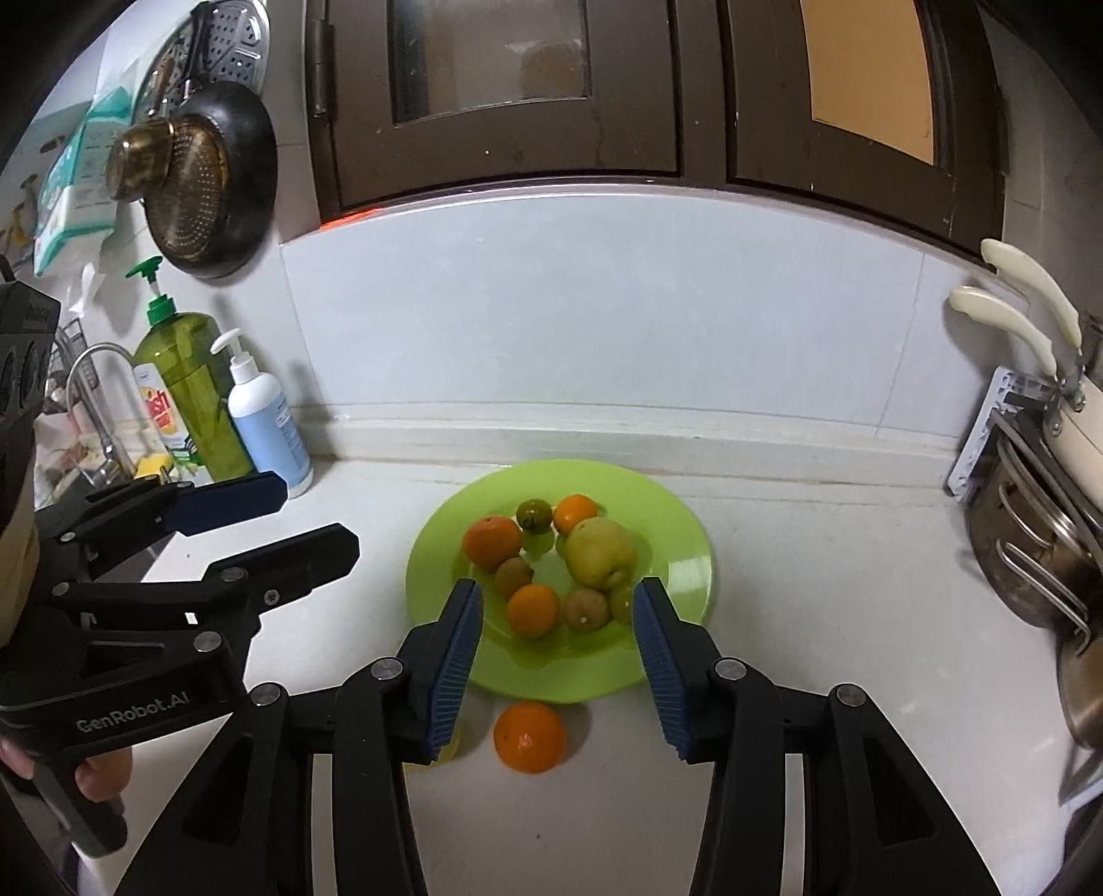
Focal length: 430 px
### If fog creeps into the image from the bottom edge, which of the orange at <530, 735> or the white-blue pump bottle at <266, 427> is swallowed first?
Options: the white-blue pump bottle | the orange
the orange

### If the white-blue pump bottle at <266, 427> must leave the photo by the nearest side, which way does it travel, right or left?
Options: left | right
left

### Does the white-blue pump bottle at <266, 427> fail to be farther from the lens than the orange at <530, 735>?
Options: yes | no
no

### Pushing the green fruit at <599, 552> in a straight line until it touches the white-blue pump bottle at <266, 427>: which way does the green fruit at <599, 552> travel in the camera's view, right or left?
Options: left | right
left

